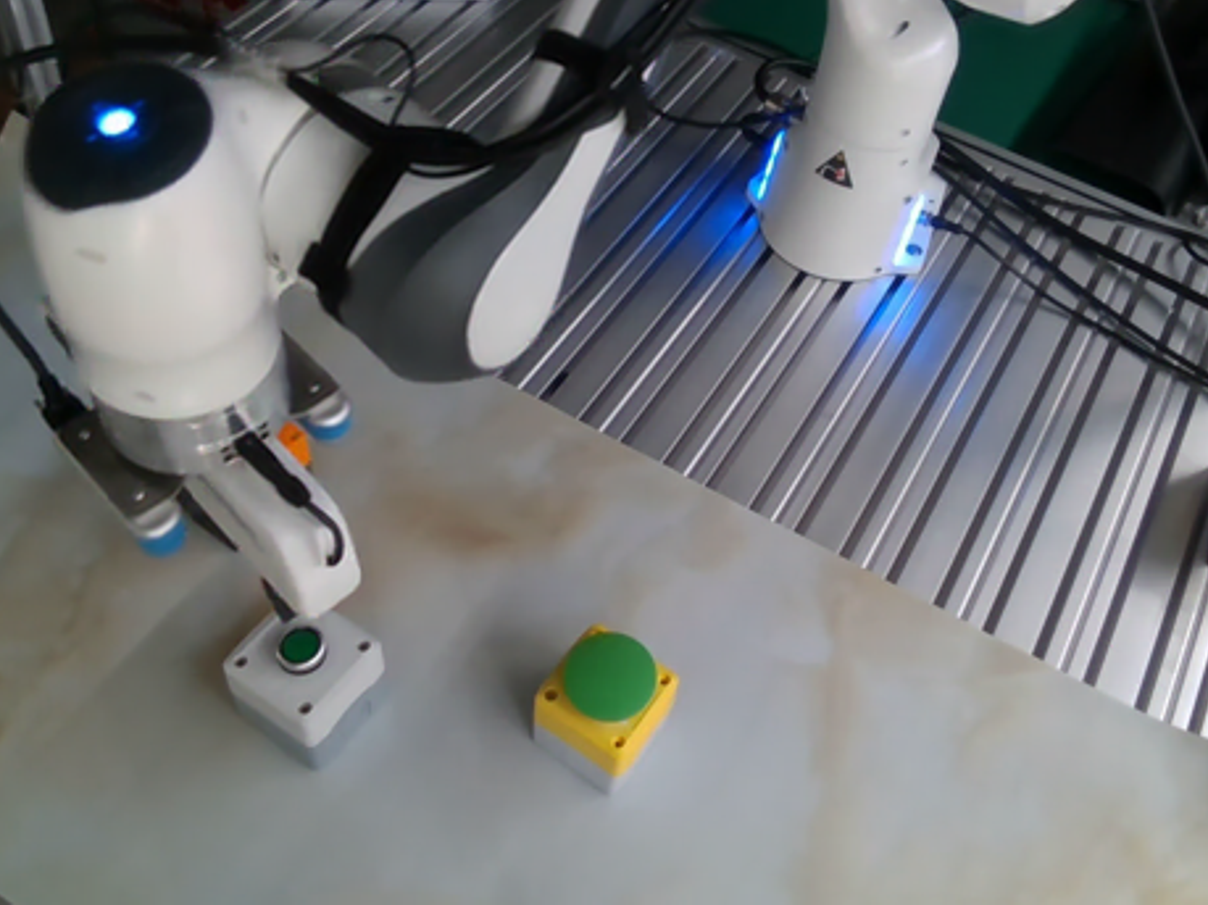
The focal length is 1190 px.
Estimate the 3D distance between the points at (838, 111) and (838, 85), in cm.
2.3
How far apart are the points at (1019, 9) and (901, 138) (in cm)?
17.2
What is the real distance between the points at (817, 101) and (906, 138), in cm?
8.4
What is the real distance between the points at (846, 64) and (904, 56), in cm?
4.8
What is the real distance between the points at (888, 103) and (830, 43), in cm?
7.0
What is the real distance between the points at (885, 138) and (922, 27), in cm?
9.5
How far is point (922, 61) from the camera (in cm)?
95.9
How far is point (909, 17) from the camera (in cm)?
95.5
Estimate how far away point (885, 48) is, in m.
0.95
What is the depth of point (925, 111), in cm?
100.1
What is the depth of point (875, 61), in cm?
95.6
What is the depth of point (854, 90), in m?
0.98
